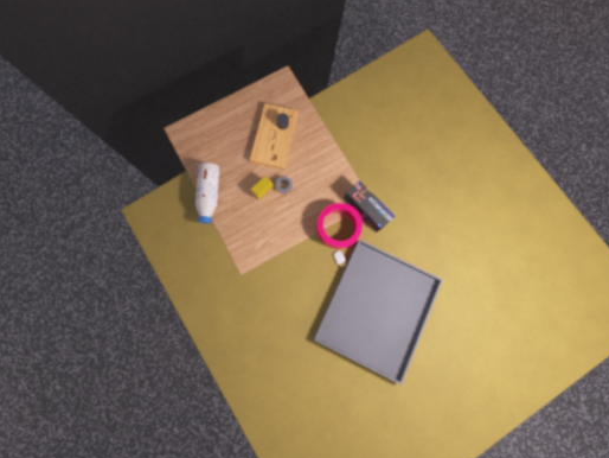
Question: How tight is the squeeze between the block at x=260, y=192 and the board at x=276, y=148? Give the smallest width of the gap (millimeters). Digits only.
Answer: 36

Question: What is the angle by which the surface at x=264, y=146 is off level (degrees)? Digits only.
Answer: 3

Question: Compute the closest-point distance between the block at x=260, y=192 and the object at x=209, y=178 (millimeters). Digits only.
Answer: 80

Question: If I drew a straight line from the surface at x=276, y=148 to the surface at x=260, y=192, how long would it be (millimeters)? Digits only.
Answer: 124

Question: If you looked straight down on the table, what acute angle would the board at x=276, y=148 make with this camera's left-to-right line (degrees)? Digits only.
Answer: 77

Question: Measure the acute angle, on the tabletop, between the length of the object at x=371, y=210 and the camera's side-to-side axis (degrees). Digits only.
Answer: 47

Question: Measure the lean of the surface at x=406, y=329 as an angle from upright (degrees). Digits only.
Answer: 90

